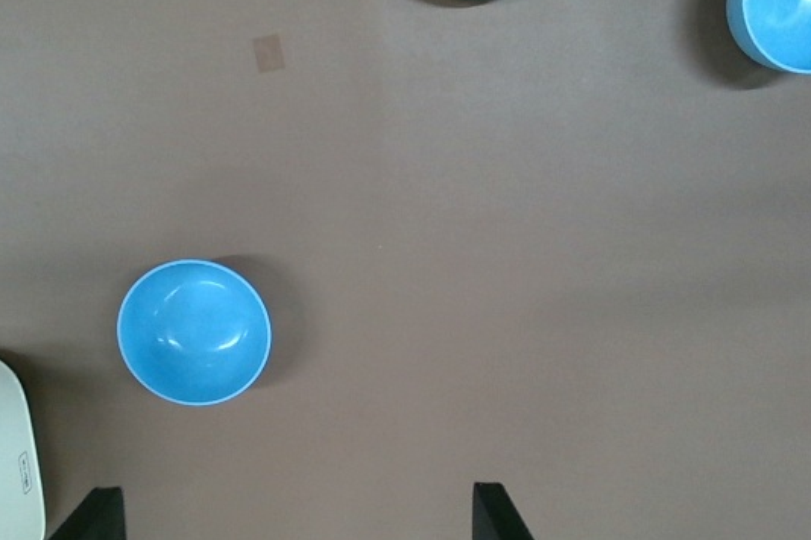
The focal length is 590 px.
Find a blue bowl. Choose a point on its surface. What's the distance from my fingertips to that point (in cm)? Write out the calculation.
Where the fingertips would meet: at (301, 495), depth ≈ 16.4 cm
Blue bowl: at (193, 323), depth ≈ 56.2 cm
Ahead = object depth − fingertip depth = 56.2 − 16.4 = 39.8 cm
Right of the fingertips ≈ -12.8 cm
Down from the fingertips ≈ -1.4 cm
Total distance = √(ahead² + right² + down²) = √(39.8² + (-12.8)² + (-1.4)²) = 41.8 cm
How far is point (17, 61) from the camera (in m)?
0.515
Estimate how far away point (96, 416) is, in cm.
59.2
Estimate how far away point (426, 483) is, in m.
0.617
